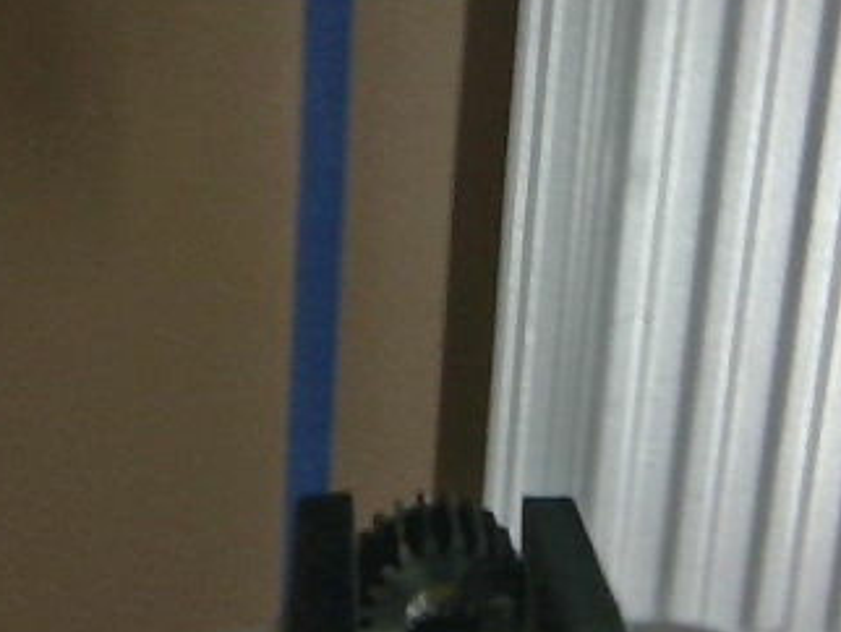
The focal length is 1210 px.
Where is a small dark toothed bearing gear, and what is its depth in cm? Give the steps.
Pixel: (437, 560)
Opposite edges: (361, 591), (521, 591)
Size in pixels = 521 - 361 = 160 px
Physical size ≈ 1.8 cm
Distance from the camera = focal length * physical size / size in pixels = 1210 * 1.8 / 160 = 13.6 cm
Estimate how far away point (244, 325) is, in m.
0.262
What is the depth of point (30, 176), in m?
0.254
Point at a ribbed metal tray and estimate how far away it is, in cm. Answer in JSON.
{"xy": [839, 317], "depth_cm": 26.3}
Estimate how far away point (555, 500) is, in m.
0.154
